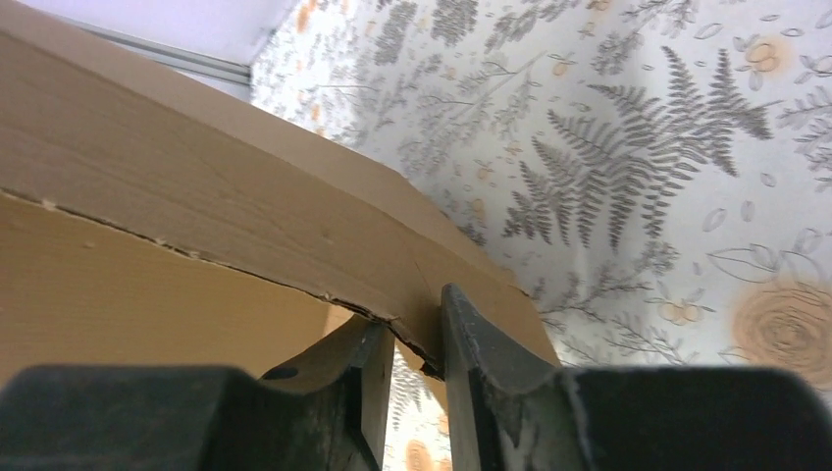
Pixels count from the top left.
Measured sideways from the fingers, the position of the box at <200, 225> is 54 millimeters to the left.
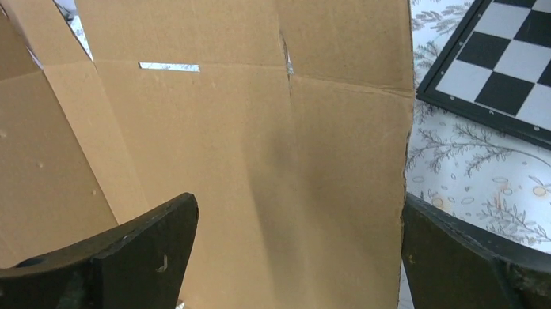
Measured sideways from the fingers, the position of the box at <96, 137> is 165 millimeters to the left.
